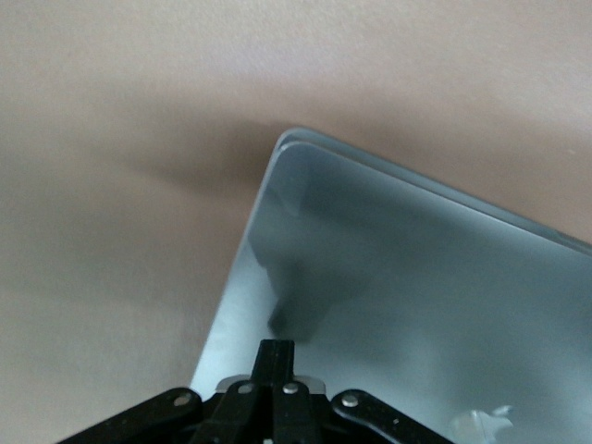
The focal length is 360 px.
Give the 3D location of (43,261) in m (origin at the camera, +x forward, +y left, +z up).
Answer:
(0.166, 0.120, -0.016)

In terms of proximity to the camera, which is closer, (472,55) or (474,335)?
(472,55)

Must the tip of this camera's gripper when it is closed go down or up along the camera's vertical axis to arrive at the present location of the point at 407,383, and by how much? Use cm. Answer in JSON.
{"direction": "down", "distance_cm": 2.2}

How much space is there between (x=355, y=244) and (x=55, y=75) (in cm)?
13.4

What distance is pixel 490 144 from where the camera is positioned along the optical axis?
0.464 ft

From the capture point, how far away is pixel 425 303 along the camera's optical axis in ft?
0.557

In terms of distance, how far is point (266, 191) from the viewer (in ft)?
0.483

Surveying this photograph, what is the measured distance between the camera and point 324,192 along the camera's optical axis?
0.483ft

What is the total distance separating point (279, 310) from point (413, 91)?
0.112m

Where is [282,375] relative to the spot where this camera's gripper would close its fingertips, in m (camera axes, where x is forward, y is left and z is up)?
(-0.035, -0.004, 0.008)

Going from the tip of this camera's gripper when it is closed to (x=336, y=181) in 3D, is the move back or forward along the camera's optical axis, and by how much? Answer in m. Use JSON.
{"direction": "back", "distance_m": 0.019}

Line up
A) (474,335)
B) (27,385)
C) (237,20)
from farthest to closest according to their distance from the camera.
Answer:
(27,385) → (474,335) → (237,20)

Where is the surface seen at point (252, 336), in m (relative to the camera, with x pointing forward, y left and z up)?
(0.179, 0.023, -0.055)

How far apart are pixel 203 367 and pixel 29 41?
0.161 metres

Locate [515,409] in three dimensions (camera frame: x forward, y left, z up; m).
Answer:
(0.201, -0.123, -0.104)

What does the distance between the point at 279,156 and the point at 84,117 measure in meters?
0.077

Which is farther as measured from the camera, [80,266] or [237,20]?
[80,266]

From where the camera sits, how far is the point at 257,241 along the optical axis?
157mm

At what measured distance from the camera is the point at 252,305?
17.1 centimetres

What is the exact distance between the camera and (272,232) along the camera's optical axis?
0.508ft

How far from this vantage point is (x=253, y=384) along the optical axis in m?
0.120

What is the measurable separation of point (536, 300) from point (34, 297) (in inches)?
9.56

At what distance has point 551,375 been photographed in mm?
190

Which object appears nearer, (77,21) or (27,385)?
(77,21)

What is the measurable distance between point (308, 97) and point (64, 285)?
145mm

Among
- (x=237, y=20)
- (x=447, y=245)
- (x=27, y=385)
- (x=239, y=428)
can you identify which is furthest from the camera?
(x=27, y=385)

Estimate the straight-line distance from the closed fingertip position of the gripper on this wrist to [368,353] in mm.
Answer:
50
